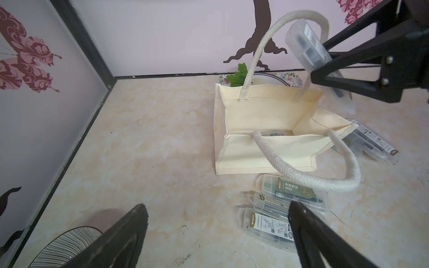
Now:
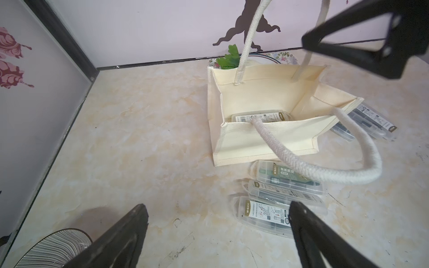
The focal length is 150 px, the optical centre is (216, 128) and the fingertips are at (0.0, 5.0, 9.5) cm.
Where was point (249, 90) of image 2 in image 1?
[252, 106]
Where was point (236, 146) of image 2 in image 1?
[238, 157]
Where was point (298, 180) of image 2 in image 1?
[302, 196]
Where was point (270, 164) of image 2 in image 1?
[275, 178]
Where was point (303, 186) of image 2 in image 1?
[306, 202]
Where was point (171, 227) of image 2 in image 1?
[178, 234]
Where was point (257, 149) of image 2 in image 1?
[259, 162]
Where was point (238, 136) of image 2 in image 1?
[240, 147]
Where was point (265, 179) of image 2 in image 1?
[270, 193]
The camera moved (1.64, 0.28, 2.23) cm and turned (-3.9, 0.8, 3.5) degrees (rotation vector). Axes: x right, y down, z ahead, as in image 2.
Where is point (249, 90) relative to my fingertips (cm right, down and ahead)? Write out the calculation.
Match in image 1: (252, 106)
Lens distortion: small
Without the rotation = (252, 106) rotated by (3.9, -0.8, -3.5) degrees = (249, 93)
Shift in y = 93 - 90 = 3 px, too small to triangulate
Depth ≈ 32.0 cm
Right of the camera ≈ 7.0 cm
Down from the camera ≈ -7.7 cm
From the fingertips = (right, down, depth) - fingertips = (7.0, -7.7, 32.0) - (0.0, 5.0, 9.5) = (7.0, -12.7, 22.5) cm
Between the fingers? no
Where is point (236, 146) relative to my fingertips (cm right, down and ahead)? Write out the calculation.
Match in image 1: (238, 157)
Lens distortion: small
Without the rotation = (238, 157) rotated by (3.9, -0.8, -3.5) degrees = (237, 145)
Shift in x = 237 - 236 = 1 px, too small to triangulate
Depth ≈ 29.6 cm
Right of the camera ≈ 4.1 cm
Down from the camera ≈ 3.3 cm
From the fingertips = (right, down, depth) - fingertips = (4.1, 3.3, 29.6) - (0.0, 5.0, 9.5) = (4.1, -1.7, 20.1) cm
Between the fingers? no
